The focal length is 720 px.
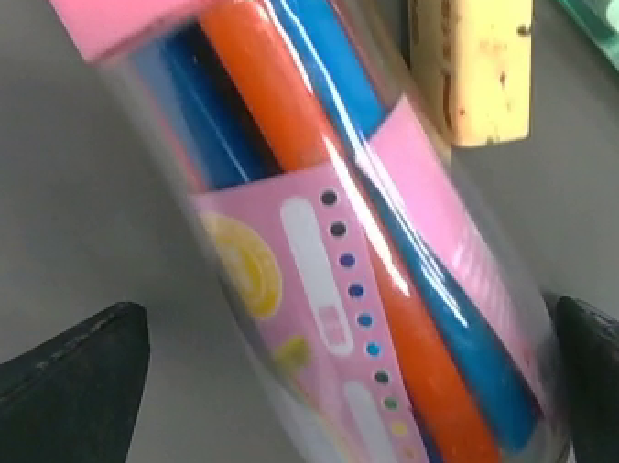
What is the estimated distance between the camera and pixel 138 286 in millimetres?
154

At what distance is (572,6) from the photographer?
0.12 meters

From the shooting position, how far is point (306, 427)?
11.6 cm

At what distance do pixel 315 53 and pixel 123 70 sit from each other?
2.7 centimetres

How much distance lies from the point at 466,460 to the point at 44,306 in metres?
0.10

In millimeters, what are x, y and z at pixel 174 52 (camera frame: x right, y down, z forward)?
(-17, -23, 93)

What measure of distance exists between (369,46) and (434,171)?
2.0cm

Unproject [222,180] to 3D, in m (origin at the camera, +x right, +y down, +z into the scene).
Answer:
(-0.012, -0.007, 0.100)

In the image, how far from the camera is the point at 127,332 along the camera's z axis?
139mm

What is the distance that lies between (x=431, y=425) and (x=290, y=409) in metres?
0.02

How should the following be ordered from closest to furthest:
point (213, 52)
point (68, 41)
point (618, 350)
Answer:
point (213, 52) < point (618, 350) < point (68, 41)

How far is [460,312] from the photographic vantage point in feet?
0.34

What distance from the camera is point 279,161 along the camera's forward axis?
9.6cm

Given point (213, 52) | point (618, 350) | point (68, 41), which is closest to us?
point (213, 52)

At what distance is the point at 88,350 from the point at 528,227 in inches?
3.37

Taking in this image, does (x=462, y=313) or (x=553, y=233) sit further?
(x=553, y=233)

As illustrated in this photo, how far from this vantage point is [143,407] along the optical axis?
0.17 meters

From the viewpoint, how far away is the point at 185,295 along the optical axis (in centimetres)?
15.4

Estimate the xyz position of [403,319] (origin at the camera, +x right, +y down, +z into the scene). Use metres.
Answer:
(0.014, 0.013, 0.103)

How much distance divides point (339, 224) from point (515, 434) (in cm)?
4.5

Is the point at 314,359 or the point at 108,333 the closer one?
the point at 314,359

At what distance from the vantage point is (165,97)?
9.7cm
